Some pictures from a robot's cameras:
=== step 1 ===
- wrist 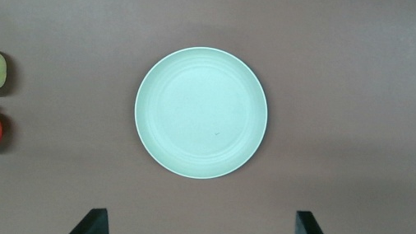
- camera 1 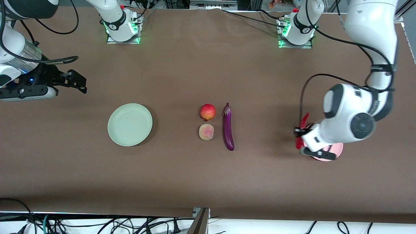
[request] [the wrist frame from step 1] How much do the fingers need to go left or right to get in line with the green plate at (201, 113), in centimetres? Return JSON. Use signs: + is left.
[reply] {"left_cm": 2.7}
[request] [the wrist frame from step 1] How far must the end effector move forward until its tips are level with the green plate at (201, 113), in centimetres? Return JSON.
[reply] {"estimate_cm": 39.7}
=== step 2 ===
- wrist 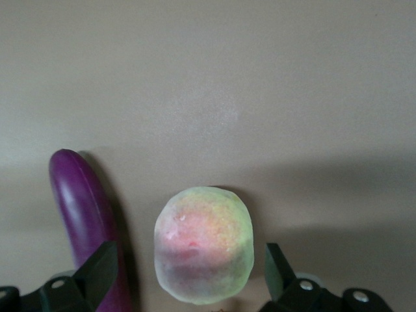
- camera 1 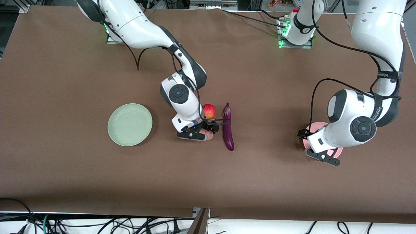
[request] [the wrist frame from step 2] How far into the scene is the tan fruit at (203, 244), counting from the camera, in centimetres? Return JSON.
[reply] {"estimate_cm": 15.3}
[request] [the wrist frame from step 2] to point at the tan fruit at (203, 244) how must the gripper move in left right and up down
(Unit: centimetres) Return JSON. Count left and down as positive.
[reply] {"left_cm": -0.7, "down_cm": -0.7}
